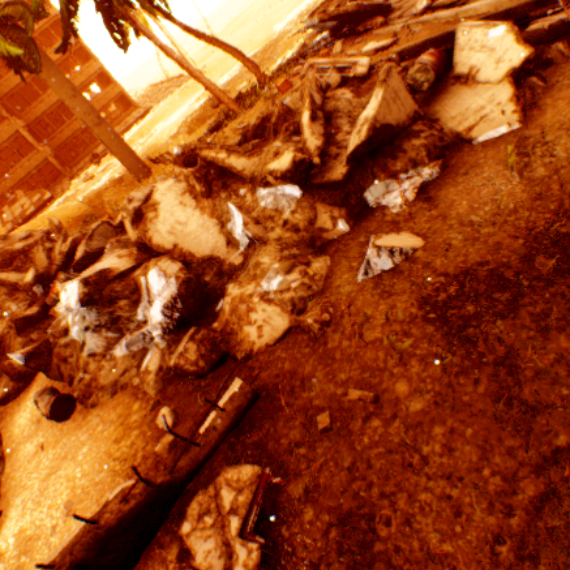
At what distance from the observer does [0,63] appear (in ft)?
140

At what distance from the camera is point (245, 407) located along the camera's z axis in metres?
5.93

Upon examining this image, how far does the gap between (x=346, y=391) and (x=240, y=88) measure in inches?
1104

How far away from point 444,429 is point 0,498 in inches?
311

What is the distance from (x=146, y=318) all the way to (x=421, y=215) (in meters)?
5.67

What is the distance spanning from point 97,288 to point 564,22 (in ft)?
34.8

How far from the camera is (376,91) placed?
7250 mm

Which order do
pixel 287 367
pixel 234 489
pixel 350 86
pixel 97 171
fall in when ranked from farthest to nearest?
pixel 97 171 → pixel 350 86 → pixel 287 367 → pixel 234 489

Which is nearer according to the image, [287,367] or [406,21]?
[287,367]

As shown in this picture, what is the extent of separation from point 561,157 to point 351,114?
13.7ft

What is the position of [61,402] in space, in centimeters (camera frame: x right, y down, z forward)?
(-442, 229, 825)

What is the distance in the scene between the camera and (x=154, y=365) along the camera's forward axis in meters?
7.66

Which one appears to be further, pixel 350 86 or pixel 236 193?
pixel 350 86

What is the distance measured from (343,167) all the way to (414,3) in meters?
12.8

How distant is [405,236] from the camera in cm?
651

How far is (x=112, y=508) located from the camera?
4.75m

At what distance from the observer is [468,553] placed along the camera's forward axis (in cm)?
383

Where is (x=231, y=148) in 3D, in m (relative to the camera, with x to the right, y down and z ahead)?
(-1.25, -3.19, 9.45)

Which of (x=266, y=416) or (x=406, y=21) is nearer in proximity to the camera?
(x=266, y=416)

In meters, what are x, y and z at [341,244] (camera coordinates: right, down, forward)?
(0.98, -0.74, 7.35)

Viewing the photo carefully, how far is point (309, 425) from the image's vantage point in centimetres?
546

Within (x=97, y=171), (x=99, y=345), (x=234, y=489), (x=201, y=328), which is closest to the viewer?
(x=234, y=489)

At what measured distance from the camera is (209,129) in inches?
935
